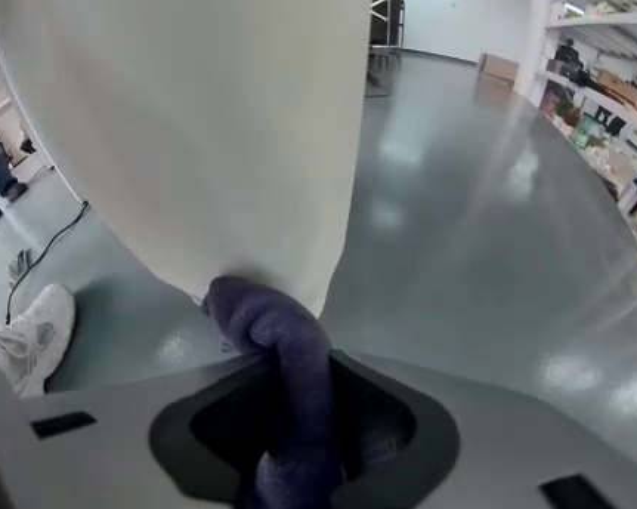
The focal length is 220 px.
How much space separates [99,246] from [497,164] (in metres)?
1.034

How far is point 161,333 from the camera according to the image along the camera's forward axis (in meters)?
0.250

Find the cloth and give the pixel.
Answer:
[287,418]

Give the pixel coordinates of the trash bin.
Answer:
(184, 64)

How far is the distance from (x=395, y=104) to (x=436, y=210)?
754 millimetres

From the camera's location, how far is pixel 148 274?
31.3cm

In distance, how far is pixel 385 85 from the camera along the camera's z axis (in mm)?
1131

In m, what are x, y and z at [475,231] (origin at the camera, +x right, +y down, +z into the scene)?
(0.283, -0.038, 0.359)

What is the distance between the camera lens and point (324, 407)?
9.3cm

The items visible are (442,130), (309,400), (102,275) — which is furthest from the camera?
(442,130)

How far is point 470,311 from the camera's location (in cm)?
26.2

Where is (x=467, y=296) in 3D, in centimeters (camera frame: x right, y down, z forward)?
(20.5, 6.0, 27.6)

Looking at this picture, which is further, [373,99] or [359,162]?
[373,99]

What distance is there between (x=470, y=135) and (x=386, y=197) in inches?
21.85

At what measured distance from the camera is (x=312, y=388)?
0.309 ft

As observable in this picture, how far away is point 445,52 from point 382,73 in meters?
4.069

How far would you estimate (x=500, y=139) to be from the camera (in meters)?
0.640

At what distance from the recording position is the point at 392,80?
123.9 cm

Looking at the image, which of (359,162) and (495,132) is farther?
(495,132)
